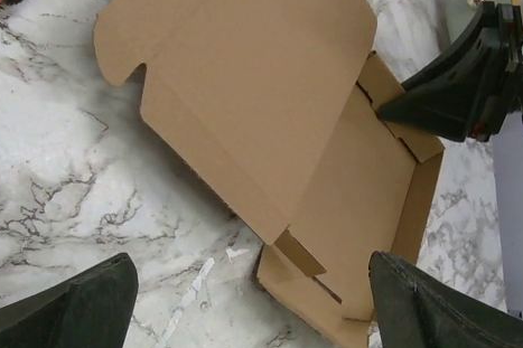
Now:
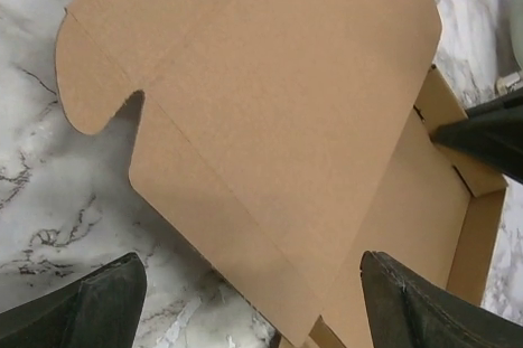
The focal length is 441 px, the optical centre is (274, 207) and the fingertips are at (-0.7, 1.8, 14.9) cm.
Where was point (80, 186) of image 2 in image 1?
[126, 184]
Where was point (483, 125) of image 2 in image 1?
[415, 98]
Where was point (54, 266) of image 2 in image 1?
[116, 238]
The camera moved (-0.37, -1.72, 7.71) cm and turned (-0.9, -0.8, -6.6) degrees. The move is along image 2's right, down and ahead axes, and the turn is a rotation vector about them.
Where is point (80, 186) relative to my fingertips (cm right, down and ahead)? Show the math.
Match in image 1: (126, 184)
Lens distortion: small
Corrected for the turn = (126, 184) rotated by (0.9, 0.8, 6.6) degrees = (137, 161)
Disparity in x = 137 − 80 = 57 px
Pixels from centre = 137 − 274 = -137 px
Depth = (focal length × move right − pixels from centre × move ahead) ÷ disparity = (441 × (-0.37) − (-137) × 7.71) ÷ 57 = (-163.17 − (-1056.27)) ÷ 57 = 893.1 ÷ 57 = 15.7 cm
Right of the camera = (x − centre x) × depth ÷ focal length = (80 − 274) × 15.7 ÷ 441 = -6.9 cm
Down from the camera = (y − centre y) × depth ÷ focal length = (186 − 207) × 15.7 ÷ 441 = -0.7 cm
From the fingertips = (right, down, depth) − fingertips = (-6.9, -0.7, 15.7) − (-0.7, 1.8, 14.9) = (-6.2, -2.5, 0.8) cm
If I closed now, would that point be between the fingertips? no
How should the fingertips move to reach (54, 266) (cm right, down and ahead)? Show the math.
Match in image 1: (116, 238)
Lens distortion: small
Corrected for the turn = (116, 238) rotated by (0.9, 0.8, 6.6) degrees = (121, 213)
Disparity in x = 121 − 54 = 67 px
Pixels from centre = 121 − 274 = -153 px
Depth = (focal length × move right − pixels from centre × move ahead) ÷ disparity = (441 × (-0.37) − (-153) × 7.71) ÷ 67 = (-163.17 − (-1179.63)) ÷ 67 = 1016.46 ÷ 67 = 15.2 cm
Right of the camera = (x − centre x) × depth ÷ focal length = (54 − 274) × 15.2 ÷ 441 = -7.6 cm
Down from the camera = (y − centre y) × depth ÷ focal length = (266 − 207) × 15.2 ÷ 441 = 2.0 cm
From the fingertips = (right, down, depth) − fingertips = (-7.6, 2.0, 15.2) − (-0.7, 1.8, 14.9) = (-6.9, 0.2, 0.3) cm
If I closed now, would that point be between the fingertips? no
